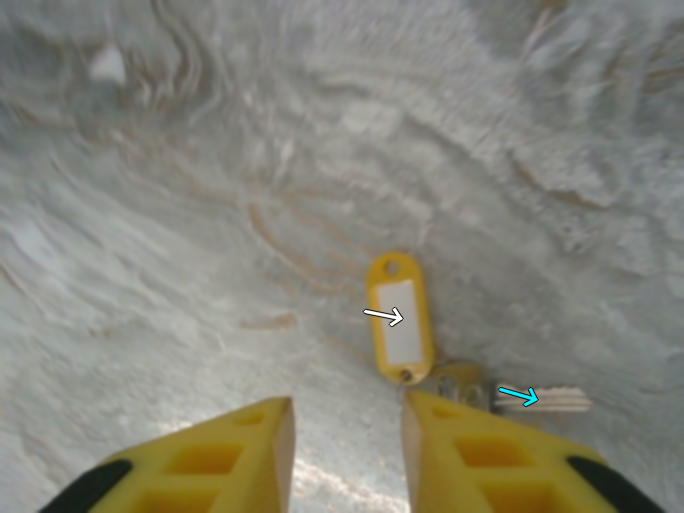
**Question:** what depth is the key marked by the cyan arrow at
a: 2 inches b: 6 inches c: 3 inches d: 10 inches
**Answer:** b

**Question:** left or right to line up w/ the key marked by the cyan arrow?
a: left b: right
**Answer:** b

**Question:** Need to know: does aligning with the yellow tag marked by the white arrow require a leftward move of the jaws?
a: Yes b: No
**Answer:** b

